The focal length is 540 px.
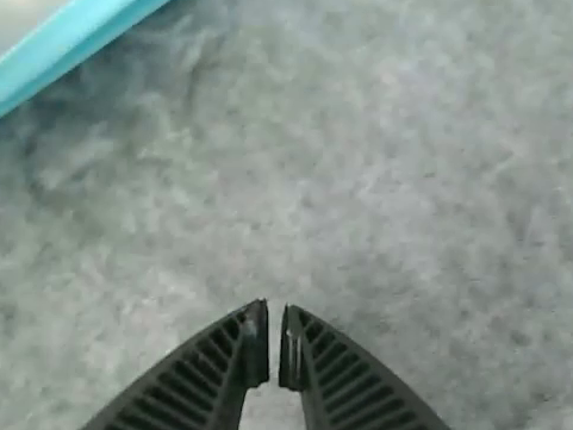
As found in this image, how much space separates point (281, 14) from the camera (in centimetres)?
20.4

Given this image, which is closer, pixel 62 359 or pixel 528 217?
pixel 62 359

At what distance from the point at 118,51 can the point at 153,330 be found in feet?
0.318

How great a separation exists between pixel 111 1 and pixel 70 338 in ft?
0.353

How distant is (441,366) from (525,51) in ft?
0.426

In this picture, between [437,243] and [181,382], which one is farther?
[437,243]

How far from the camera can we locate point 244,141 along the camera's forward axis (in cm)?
19.3

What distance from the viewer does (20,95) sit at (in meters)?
0.169

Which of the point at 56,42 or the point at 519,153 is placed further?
the point at 519,153

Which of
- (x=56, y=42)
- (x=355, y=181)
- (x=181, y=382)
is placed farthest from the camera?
(x=355, y=181)

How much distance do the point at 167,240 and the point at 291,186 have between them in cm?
4.7

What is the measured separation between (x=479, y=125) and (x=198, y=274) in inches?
4.73

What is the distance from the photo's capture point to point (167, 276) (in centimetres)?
18.1

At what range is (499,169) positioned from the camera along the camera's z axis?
0.204 m

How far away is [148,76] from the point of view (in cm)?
19.3

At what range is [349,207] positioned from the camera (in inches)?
7.61

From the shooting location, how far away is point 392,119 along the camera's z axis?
202 millimetres

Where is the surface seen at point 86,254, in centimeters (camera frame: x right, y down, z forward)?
(-6.5, 1.3, 17.9)

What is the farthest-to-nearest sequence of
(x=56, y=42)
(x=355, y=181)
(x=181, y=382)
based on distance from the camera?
1. (x=355, y=181)
2. (x=56, y=42)
3. (x=181, y=382)

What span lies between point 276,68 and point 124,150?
0.203ft

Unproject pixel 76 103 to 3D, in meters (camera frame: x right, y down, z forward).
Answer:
(-0.071, -0.038, 0.188)

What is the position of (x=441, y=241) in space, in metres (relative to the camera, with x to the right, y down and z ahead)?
(0.057, 0.010, 0.195)

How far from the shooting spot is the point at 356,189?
195 mm
